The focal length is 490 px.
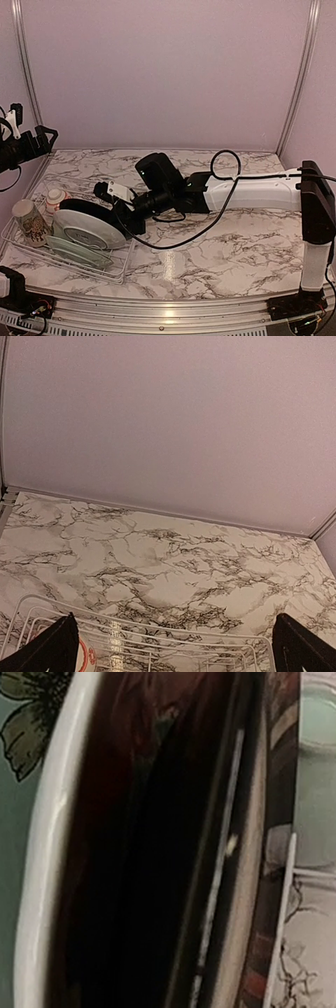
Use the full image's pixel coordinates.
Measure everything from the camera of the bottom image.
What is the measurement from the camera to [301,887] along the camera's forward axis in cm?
29.7

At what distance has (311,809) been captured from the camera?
0.827 feet

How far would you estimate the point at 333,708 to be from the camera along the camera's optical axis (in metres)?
0.253

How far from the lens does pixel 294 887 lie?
0.976 feet

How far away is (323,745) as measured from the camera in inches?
9.49

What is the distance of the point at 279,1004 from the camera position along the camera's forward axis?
0.865 ft

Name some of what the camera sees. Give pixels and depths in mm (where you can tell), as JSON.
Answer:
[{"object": "black plate", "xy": [237, 768]}, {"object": "pale green bowl", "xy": [335, 775], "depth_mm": 245}]

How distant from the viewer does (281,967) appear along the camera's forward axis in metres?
0.274

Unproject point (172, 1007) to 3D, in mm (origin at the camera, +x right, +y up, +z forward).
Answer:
(1, -22, 61)

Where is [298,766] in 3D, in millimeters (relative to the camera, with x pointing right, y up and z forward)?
(68, 37, 246)

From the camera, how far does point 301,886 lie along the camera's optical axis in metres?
0.297
